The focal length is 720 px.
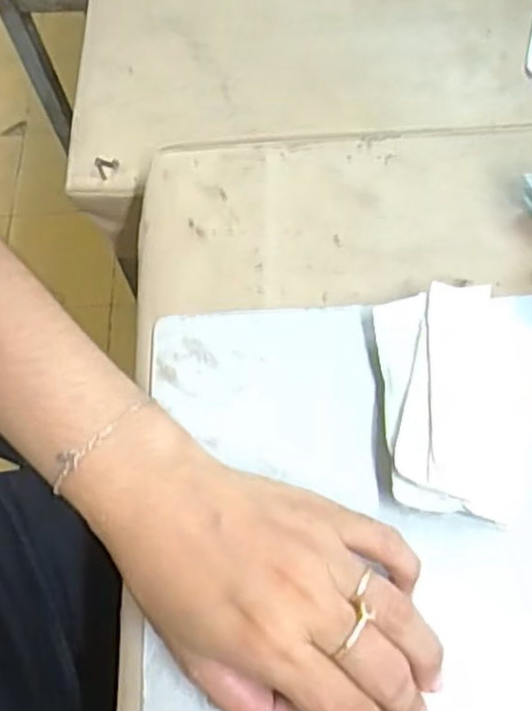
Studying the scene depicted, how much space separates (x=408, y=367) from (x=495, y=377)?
4.1 centimetres

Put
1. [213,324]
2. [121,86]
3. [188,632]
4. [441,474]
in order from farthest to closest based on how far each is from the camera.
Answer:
[121,86] → [213,324] → [441,474] → [188,632]

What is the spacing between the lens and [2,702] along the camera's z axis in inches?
13.51

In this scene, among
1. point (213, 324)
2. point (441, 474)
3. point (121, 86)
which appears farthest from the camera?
point (121, 86)

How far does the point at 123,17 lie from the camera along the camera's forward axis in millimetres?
507

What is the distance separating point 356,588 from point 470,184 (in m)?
0.23

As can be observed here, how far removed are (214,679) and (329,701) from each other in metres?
0.05

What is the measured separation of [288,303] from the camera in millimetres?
372

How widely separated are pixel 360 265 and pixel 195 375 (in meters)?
0.10

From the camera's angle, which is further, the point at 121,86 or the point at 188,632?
the point at 121,86

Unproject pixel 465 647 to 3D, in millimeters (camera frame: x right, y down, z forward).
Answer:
(84, 121, 307)

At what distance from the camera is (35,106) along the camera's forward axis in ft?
4.76

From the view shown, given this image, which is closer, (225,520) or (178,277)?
(225,520)

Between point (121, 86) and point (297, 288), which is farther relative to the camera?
point (121, 86)

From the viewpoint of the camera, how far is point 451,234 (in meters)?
0.39

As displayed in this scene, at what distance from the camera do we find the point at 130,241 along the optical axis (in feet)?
1.74

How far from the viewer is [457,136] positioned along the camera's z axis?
0.41 metres

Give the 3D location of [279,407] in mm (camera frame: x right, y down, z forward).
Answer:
(7, 25, 355)

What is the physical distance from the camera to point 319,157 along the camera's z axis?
1.348 feet

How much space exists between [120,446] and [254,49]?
0.32 metres

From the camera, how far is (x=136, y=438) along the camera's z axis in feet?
0.97

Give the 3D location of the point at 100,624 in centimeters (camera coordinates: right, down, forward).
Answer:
(-9.5, 15.4, 42.9)

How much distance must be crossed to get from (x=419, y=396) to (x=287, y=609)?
0.384ft
